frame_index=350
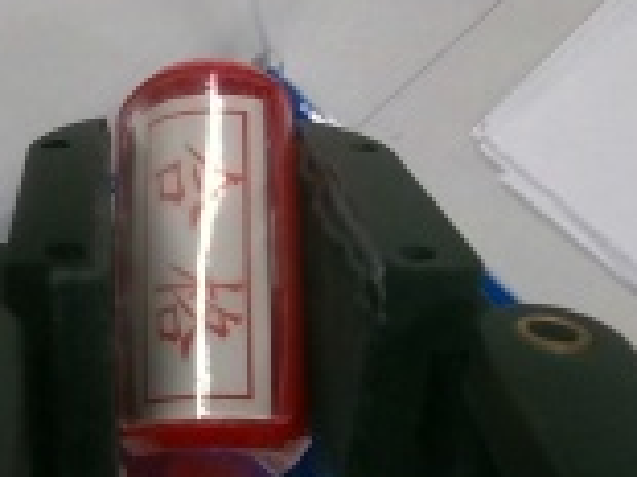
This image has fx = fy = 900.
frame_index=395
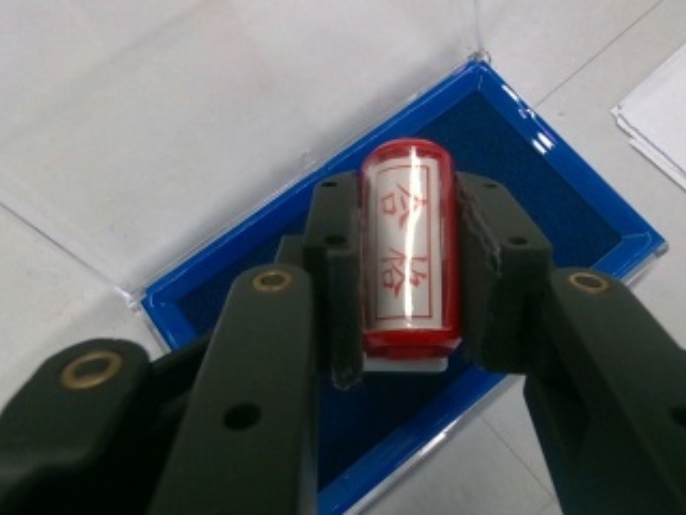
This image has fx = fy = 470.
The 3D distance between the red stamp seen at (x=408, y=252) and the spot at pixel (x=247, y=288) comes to 4 centimetres.
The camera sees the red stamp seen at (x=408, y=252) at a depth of 10 centimetres.
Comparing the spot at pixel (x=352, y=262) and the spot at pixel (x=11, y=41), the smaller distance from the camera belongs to the spot at pixel (x=352, y=262).
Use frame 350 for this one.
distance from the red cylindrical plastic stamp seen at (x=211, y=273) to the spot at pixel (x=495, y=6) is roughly 16 centimetres
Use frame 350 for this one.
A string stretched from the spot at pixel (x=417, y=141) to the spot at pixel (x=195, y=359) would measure 13 centimetres.
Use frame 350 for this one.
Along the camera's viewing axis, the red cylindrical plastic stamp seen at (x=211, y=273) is 10 centimetres out.
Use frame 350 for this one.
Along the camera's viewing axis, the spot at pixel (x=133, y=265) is 10 centimetres out.
